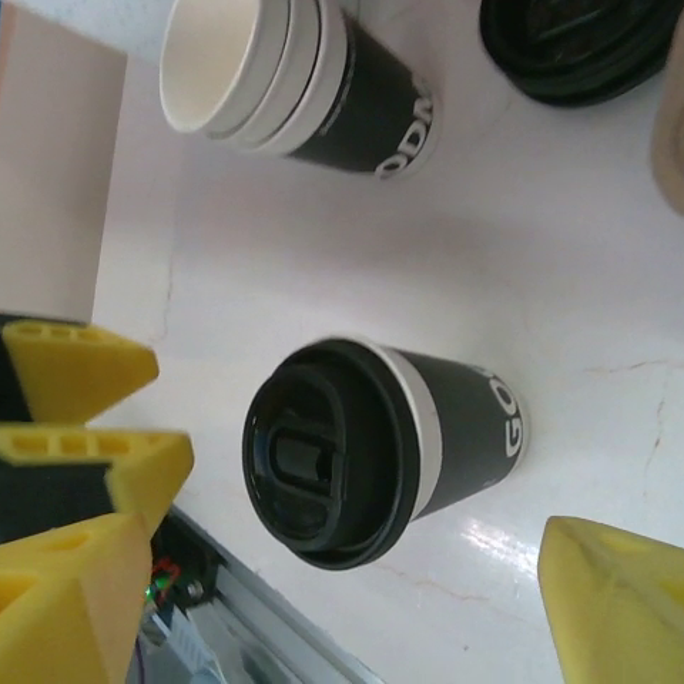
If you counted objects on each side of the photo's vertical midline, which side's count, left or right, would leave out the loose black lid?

Left

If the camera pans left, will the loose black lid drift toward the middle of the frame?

No

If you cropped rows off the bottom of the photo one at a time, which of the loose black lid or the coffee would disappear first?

The coffee

